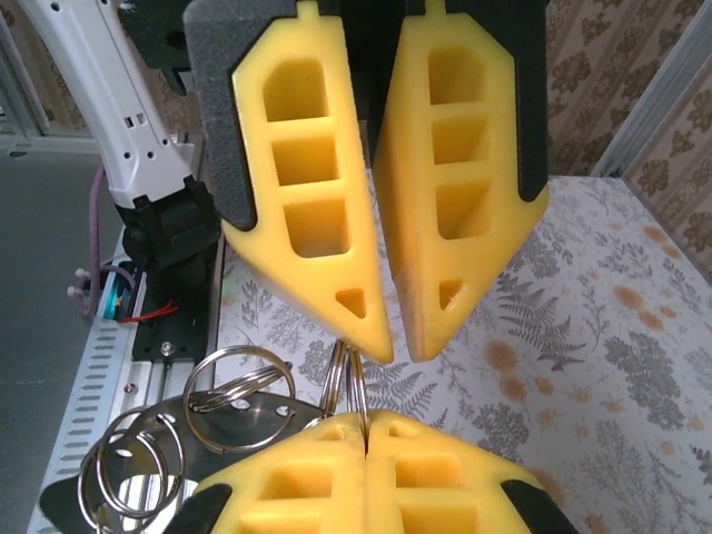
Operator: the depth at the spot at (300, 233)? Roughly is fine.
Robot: around 84 mm
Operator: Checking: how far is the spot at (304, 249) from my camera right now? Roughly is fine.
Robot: around 89 mm
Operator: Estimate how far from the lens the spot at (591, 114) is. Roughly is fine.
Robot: around 786 mm
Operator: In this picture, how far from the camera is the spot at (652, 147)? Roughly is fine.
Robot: around 797 mm
